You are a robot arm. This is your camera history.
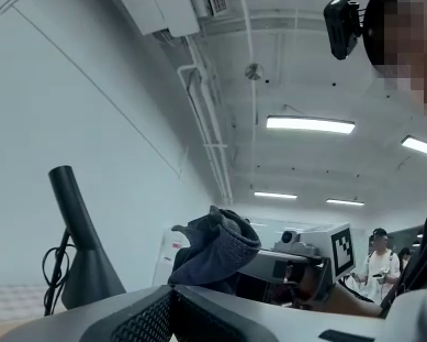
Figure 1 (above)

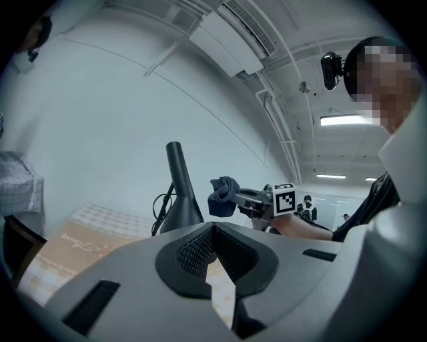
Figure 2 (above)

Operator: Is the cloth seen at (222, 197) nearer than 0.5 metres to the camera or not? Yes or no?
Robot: Yes
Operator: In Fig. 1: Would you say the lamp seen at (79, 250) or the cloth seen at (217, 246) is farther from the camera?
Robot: The lamp
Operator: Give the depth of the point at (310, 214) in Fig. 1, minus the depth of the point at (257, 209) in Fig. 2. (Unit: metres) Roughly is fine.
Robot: 4.94 metres
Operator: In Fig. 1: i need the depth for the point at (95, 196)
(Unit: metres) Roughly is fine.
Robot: Approximately 1.02 metres
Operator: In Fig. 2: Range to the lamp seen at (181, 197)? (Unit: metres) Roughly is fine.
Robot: Approximately 0.23 metres
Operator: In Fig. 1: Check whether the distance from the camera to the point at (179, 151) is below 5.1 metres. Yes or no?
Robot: Yes
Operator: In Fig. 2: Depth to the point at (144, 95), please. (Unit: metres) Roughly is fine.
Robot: Approximately 0.75 metres
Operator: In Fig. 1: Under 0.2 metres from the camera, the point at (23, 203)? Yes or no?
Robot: No
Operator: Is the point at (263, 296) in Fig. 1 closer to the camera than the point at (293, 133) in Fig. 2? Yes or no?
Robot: Yes
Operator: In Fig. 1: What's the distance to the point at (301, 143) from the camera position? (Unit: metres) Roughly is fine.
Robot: Approximately 3.88 metres
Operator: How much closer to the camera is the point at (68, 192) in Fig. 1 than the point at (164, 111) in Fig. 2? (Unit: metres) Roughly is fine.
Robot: 0.69 metres
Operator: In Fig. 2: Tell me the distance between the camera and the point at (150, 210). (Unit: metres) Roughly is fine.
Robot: Approximately 0.82 metres
